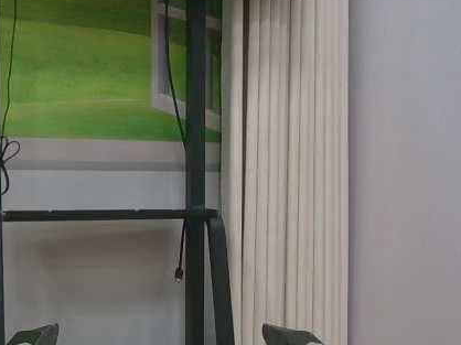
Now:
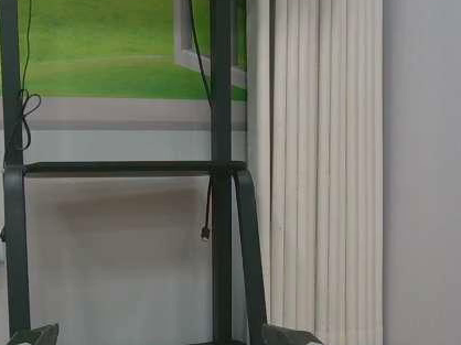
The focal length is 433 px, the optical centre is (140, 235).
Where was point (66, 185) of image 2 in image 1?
[44, 224]
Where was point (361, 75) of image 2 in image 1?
[327, 124]
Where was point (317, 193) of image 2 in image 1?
[285, 235]
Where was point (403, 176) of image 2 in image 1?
[366, 220]
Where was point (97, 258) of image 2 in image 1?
[73, 294]
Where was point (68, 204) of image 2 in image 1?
[46, 242]
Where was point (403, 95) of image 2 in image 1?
[366, 143]
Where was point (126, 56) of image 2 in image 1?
[104, 99]
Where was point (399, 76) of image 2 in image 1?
[363, 126]
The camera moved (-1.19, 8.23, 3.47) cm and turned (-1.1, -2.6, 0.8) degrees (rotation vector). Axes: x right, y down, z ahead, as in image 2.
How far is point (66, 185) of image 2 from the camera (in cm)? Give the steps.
In image 1: (44, 224)
Lens distortion: small
Corrected for the turn = (44, 224) rotated by (1.1, 2.6, -0.8) degrees = (64, 217)
Shift in y = 217 - 185 = 32 px
Pixels from centre = 217 - 235 = -18 px
Depth = (focal length × move down - pixels from centre × move ahead) / shift = (433 × 8.23 - (-18) × 3.47) / 32 = (3563.59 - (-62.46)) / 32 = 3626.05 / 32 = 113.3 cm
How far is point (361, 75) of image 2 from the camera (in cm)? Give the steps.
In image 1: (327, 124)
Lens distortion: small
Corrected for the turn = (327, 124) rotated by (1.1, 2.6, -0.8) degrees = (350, 110)
Shift in y = 110 - 75 = 35 px
Pixels from centre = 110 - 235 = -125 px
Depth = (focal length × move down - pixels from centre × move ahead) / shift = (433 × 8.23 - (-125) × 3.47) / 35 = (3563.59 - (-433.75)) / 35 = 3997.34 / 35 = 114.2 cm
